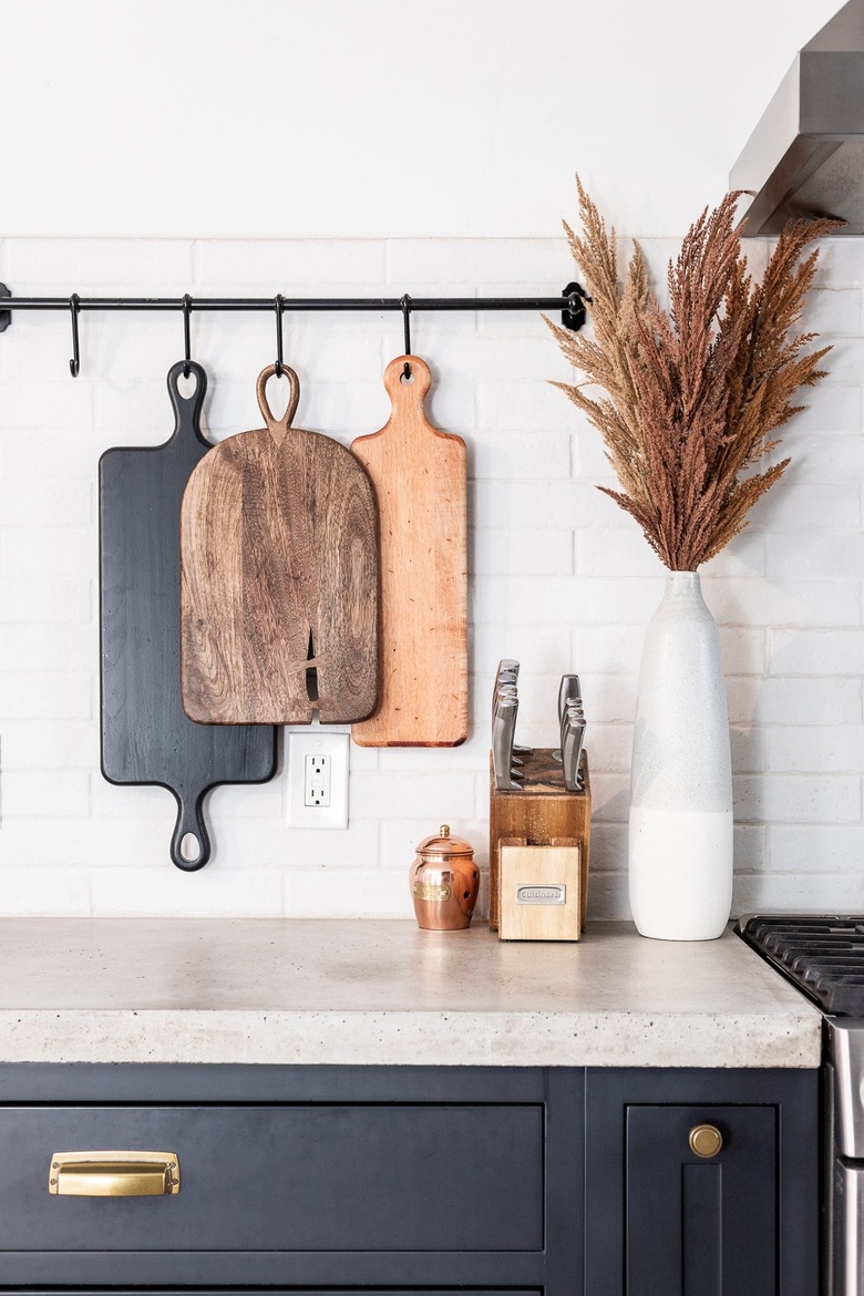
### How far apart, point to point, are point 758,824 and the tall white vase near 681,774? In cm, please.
Best guess: 20 centimetres.

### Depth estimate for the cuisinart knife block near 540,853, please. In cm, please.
Close to 179 centimetres.

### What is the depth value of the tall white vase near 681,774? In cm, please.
The depth is 181 centimetres.

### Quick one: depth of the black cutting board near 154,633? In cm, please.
Estimated at 195 centimetres.

